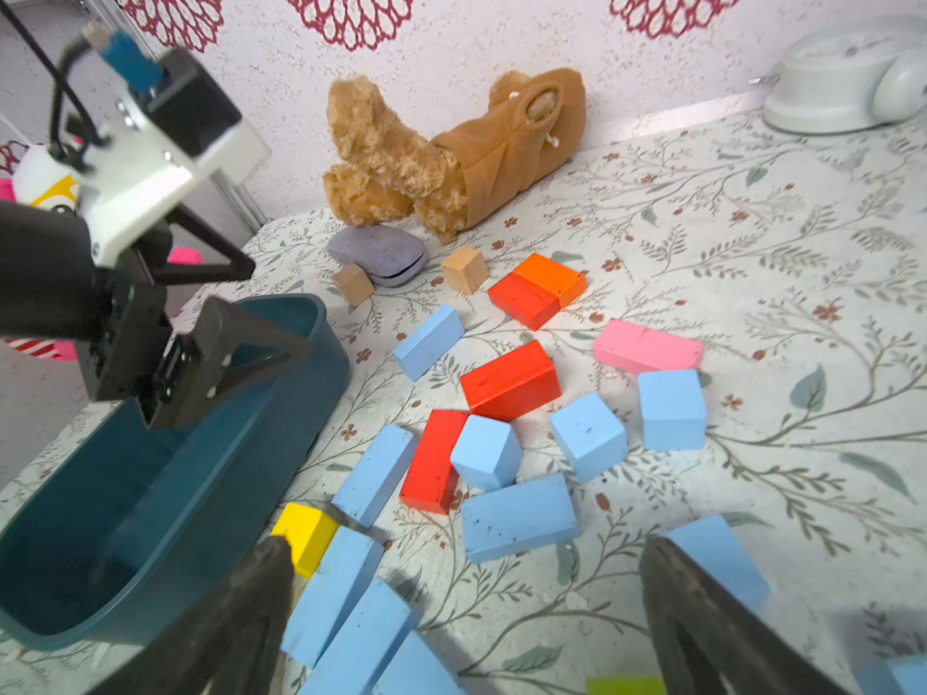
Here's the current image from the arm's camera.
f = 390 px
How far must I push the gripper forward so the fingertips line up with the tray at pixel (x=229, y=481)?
11.6 cm
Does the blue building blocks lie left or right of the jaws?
right
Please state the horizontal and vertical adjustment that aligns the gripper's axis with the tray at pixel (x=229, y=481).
15.0 cm to the left, then 9.4 cm down
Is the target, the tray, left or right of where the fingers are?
left
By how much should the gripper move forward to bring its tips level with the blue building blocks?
8.4 cm
